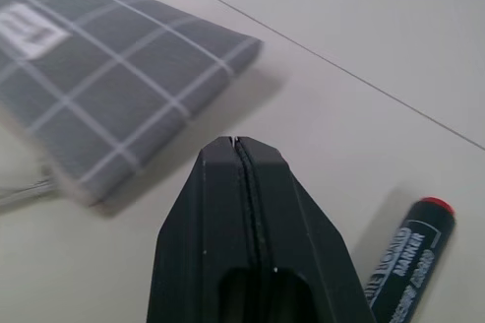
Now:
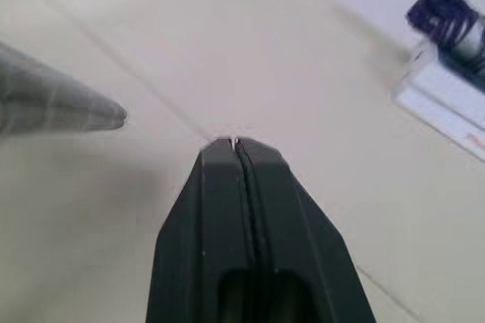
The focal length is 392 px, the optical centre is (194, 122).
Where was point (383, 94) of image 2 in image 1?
out of view
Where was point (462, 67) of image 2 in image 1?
out of view
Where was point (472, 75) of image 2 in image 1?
out of view
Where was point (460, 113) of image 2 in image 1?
out of view
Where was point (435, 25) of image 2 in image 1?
out of view
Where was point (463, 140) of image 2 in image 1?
out of view
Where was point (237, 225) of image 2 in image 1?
on the gripper
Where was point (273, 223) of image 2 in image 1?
on the gripper
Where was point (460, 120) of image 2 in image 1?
out of view
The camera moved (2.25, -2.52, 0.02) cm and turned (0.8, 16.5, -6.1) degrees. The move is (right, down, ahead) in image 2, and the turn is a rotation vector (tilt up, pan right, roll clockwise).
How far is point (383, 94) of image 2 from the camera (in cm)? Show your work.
Same point in image 1: out of view, so can't triangulate
Depth by eye ≈ 43.9 cm
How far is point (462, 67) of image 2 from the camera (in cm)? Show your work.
Same point in image 1: out of view, so can't triangulate
Depth by eye ≈ 42.1 cm
